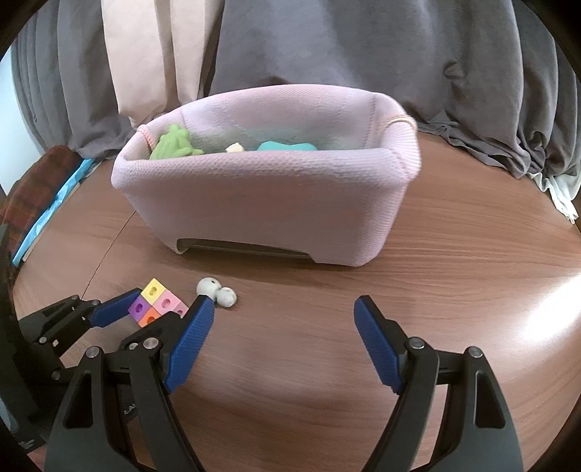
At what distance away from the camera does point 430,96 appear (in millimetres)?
302

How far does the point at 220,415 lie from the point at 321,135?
24.9 centimetres

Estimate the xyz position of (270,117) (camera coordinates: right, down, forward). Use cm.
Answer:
(-1.4, -11.8, 20.1)

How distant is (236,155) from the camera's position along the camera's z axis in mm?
103

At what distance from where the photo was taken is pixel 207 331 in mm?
100

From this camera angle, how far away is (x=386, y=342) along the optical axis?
0.072 m

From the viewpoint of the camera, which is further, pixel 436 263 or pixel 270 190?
pixel 436 263

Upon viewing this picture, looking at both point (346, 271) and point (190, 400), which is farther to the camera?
point (346, 271)

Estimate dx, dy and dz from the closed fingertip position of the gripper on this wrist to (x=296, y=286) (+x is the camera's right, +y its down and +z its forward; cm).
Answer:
(0.9, 0.4, 4.6)

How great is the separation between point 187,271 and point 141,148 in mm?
124

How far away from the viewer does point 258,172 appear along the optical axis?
0.339 ft

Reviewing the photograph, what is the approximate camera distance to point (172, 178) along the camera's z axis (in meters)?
0.115

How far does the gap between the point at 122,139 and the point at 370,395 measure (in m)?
0.701

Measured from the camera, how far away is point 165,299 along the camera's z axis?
0.150 m

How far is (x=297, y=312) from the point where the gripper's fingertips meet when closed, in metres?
0.038

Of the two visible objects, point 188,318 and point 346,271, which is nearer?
point 188,318

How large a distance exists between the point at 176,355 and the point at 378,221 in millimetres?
128

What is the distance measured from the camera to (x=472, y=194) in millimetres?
233

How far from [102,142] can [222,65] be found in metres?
0.418

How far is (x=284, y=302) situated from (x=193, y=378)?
0.093m

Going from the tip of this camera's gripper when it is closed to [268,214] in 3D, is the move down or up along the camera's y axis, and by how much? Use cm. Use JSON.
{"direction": "up", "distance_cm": 5.0}

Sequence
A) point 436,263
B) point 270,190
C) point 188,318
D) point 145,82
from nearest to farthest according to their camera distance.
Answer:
point 188,318 < point 270,190 < point 436,263 < point 145,82

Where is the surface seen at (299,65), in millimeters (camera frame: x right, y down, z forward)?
(28, -318, 328)

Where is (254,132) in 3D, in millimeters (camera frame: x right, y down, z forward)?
(-32, -108, 214)

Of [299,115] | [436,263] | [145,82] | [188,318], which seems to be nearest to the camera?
[188,318]

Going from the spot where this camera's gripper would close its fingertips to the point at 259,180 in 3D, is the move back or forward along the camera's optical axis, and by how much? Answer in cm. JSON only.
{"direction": "back", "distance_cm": 2.2}

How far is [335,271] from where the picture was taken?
7.11 inches
